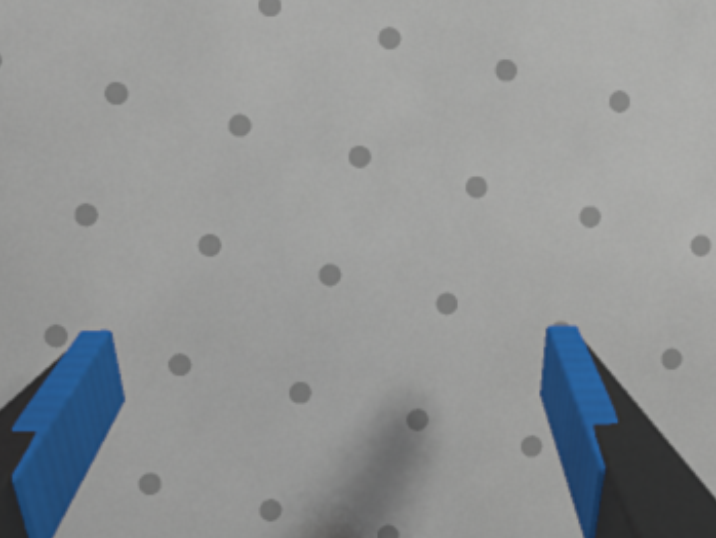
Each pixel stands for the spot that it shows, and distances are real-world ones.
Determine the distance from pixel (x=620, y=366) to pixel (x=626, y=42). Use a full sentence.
Pixel (x=620, y=366) and pixel (x=626, y=42) are 2.8 in apart.
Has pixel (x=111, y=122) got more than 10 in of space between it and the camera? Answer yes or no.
no
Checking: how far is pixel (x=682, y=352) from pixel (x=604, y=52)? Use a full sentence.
As the crow flies, pixel (x=682, y=352) to pixel (x=604, y=52) is 2.7 in.
